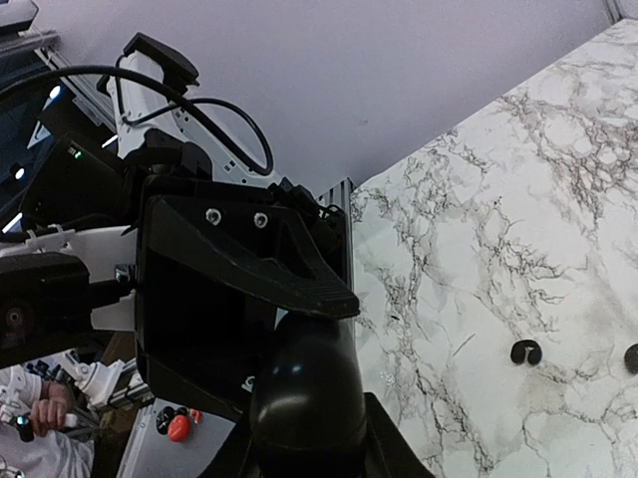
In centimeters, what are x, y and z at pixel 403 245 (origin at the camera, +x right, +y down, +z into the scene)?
(12.3, 1.1, 44.8)

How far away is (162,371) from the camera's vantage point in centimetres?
12.5

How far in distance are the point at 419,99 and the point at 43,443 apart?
1.278m

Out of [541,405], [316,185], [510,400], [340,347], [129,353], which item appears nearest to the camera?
[340,347]

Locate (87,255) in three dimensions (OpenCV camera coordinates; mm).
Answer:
(-99, 8, 131)

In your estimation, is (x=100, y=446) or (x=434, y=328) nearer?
(x=434, y=328)

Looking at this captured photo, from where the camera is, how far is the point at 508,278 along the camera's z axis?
0.965ft

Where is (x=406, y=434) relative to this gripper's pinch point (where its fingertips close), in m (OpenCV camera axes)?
(0.082, 0.120, 0.164)

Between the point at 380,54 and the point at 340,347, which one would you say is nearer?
the point at 340,347

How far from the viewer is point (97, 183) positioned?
17.1 centimetres

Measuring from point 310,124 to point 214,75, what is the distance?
218 mm

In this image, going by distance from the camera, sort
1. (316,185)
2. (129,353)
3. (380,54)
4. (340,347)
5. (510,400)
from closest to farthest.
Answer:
(340,347) < (510,400) < (380,54) < (316,185) < (129,353)

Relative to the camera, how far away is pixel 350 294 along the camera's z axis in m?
0.099

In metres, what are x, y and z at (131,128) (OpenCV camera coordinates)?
(-0.171, -0.103, 0.287)

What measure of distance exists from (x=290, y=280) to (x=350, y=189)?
2.005ft

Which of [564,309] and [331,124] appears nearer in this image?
[564,309]

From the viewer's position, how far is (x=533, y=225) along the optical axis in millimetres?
311

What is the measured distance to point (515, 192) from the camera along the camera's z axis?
358 millimetres

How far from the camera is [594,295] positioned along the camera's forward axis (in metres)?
0.215

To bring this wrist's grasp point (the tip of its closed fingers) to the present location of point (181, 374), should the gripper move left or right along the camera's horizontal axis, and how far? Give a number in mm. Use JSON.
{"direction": "left", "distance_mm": 52}

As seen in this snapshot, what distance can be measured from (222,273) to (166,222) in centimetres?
3.3

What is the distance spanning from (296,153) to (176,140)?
0.437m

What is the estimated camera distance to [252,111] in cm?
65.1

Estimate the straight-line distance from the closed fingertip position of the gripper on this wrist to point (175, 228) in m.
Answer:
0.076

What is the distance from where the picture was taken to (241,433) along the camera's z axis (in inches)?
2.96

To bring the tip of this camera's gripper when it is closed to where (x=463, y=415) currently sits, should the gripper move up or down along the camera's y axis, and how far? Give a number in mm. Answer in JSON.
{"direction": "down", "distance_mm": 94}

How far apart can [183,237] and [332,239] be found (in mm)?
422
